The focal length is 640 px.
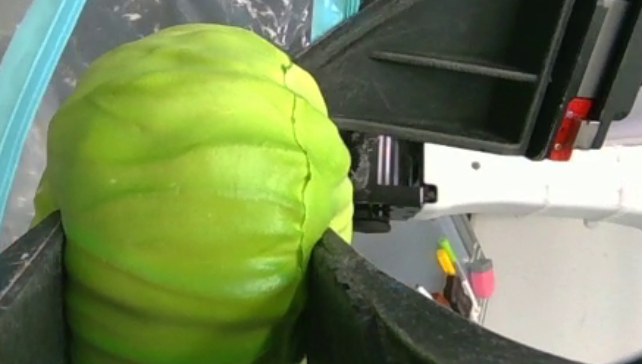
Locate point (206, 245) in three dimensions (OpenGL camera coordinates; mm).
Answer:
(-20, -11, -111)

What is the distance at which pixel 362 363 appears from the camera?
9.1 centimetres

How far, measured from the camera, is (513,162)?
494 mm

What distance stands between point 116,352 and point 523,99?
14.1 centimetres

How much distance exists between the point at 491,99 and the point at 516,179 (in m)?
0.30

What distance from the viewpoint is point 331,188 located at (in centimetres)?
13.0

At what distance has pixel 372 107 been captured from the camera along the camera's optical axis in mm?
198

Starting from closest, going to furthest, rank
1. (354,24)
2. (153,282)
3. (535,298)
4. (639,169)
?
(153,282)
(354,24)
(639,169)
(535,298)

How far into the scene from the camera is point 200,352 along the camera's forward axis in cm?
11.6

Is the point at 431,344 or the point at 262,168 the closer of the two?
the point at 431,344

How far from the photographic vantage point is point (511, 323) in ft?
8.73

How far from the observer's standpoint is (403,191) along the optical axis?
0.48m

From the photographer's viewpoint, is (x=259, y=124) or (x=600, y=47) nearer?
(x=259, y=124)

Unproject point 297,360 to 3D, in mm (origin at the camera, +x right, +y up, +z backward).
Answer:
(-5, -36, -131)

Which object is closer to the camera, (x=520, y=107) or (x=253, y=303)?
(x=253, y=303)

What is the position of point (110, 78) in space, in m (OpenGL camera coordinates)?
(-0.041, 0.020, -0.119)

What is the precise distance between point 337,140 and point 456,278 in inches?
32.85

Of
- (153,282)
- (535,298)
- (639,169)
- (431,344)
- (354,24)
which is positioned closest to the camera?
(431,344)

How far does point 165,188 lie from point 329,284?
3.3 centimetres

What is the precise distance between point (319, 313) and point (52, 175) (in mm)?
58

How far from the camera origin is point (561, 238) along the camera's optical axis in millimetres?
2754

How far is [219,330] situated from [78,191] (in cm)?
3.7

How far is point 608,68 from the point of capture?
198 millimetres
